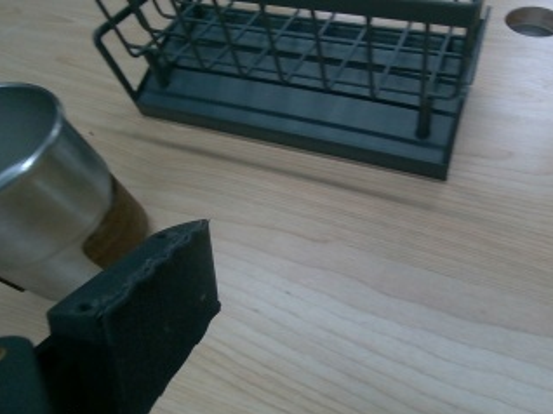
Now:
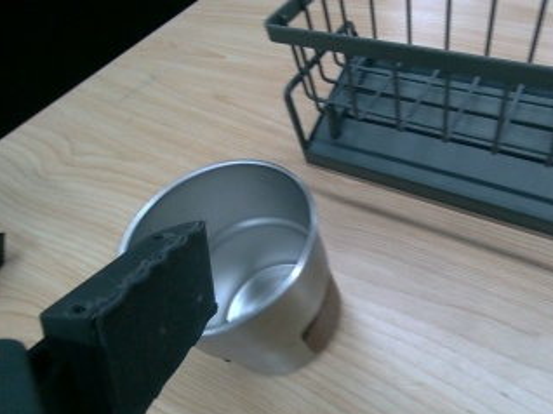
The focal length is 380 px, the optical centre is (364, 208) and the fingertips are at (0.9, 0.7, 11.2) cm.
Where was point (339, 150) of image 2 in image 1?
[168, 98]
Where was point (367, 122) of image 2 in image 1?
[196, 71]
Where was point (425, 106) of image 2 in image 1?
[248, 53]
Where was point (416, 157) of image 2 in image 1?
[239, 99]
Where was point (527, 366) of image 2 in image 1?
[312, 267]
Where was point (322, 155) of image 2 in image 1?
[152, 105]
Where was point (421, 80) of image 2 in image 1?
[250, 30]
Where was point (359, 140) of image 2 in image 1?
[186, 87]
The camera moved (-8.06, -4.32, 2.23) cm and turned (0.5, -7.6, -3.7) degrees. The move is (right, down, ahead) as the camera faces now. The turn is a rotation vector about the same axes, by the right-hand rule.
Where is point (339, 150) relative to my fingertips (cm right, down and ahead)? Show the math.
Same point in image 1: (168, 98)
Lens distortion: small
Corrected for the turn = (168, 98) rotated by (-0.5, 7.6, 3.7) degrees = (235, 97)
Parallax in x = 235 − 339 = -104 px
Pixels from centre = 235 − 364 = -129 px
Depth = (focal length × move right − pixels from centre × move ahead) ÷ parallax = (380 × (-8.06) − (-129) × 2.23) ÷ (-104) = (-3062.8 − (-287.67)) ÷ (-104) = -2775.13 ÷ (-104) = 26.7 cm
Right of the camera = (x − centre x) × depth ÷ focal length = (339 − 364) × 26.7 ÷ 380 = -1.8 cm
Down from the camera = (y − centre y) × depth ÷ focal length = (150 − 208) × 26.7 ÷ 380 = -4.1 cm
Offset = (right, down, depth) − fingertips = (-1.8, -4.1, 26.7) − (0.9, 0.7, 11.2) = (-2.7, -4.8, 15.5) cm
Between the fingers? no
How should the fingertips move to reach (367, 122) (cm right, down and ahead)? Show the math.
Same point in image 1: (196, 71)
Lens distortion: small
Corrected for the turn = (196, 71) rotated by (-0.5, 7.6, 3.7) degrees = (262, 72)
Parallax in x = 262 − 367 = -105 px
Pixels from centre = 262 − 364 = -102 px
Depth = (focal length × move right − pixels from centre × move ahead) ÷ parallax = (380 × (-8.06) − (-102) × 2.23) ÷ (-105) = (-3062.8 − (-227.46)) ÷ (-105) = -2835.34 ÷ (-105) = 27.0 cm
Right of the camera = (x − centre x) × depth ÷ focal length = (367 − 364) × 27.0 ÷ 380 = 0.2 cm
Down from the camera = (y − centre y) × depth ÷ focal length = (122 − 208) × 27.0 ÷ 380 = -6.1 cm
Offset = (right, down, depth) − fingertips = (0.2, -6.1, 27.0) − (0.9, 0.7, 11.2) = (-0.7, -6.8, 15.8) cm
Between the fingers? no
